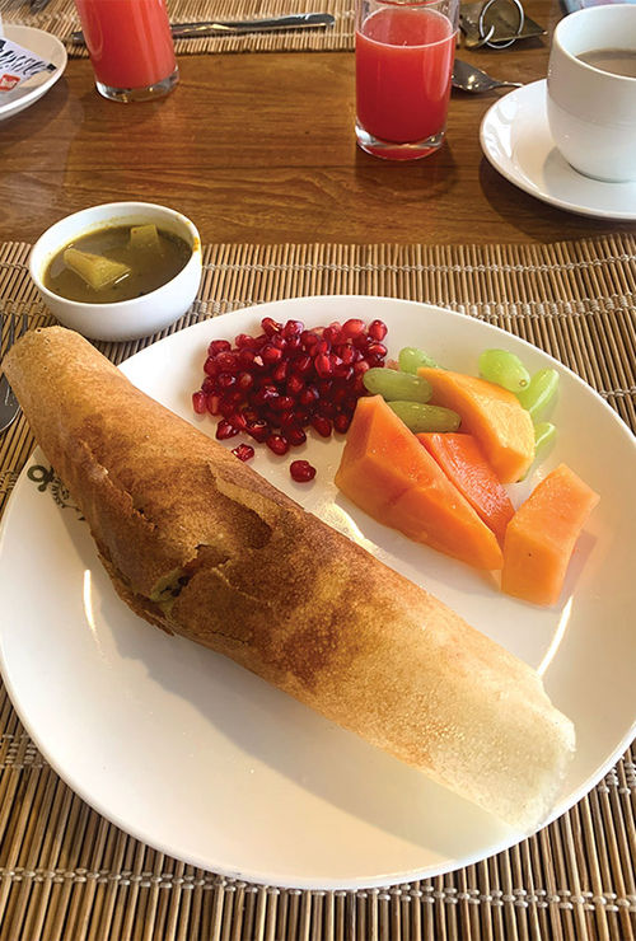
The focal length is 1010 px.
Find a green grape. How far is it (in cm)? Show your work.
Position in the image: (425, 416)
Endpoints: (389, 407), (458, 424)
Apparent span = √((458 - 389)² + (424 - 407)²) = 71 px
True span ≈ 3.1 cm
Depth = focal length · true span / apparent span = 1010 · 3.1 / 71 = 44.1 cm
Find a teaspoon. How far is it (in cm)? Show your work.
Position in the image: (476, 79)
Endpoints: (453, 73), (520, 87)
Apparent span = √((520 - 453)² + (87 - 73)²) = 68 px
True span ≈ 4.5 cm
Depth = focal length · true span / apparent span = 1010 · 4.5 / 68 = 66.8 cm
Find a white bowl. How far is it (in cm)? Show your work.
Position in the image: (120, 310)
Endpoints: (29, 270), (200, 277)
Apparent span = √((200 - 29)² + (277 - 270)²) = 171 px
True span ≈ 8.6 cm
Depth = focal length · true span / apparent span = 1010 · 8.6 / 171 = 50.8 cm
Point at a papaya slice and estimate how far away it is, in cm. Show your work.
Position in the image: (410, 487)
Endpoints: (350, 425), (491, 569)
Apparent span = √((491 - 350)² + (569 - 425)²) = 202 px
True span ≈ 8.5 cm
Depth = focal length · true span / apparent span = 1010 · 8.5 / 202 = 42.5 cm
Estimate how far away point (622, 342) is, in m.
0.520
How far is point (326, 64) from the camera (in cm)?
70.4
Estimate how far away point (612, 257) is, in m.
0.561
